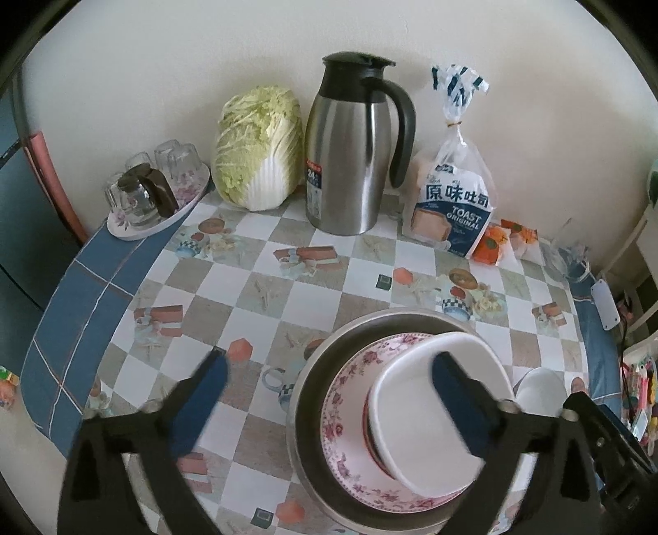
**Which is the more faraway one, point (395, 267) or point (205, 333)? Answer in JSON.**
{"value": "point (395, 267)"}

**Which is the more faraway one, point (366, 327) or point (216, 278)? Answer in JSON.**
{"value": "point (216, 278)"}

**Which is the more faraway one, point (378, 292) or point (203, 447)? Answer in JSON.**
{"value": "point (378, 292)"}

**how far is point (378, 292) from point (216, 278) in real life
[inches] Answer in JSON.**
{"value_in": 9.1}

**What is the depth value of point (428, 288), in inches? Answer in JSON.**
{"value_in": 13.5}

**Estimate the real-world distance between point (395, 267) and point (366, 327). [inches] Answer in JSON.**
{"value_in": 5.9}

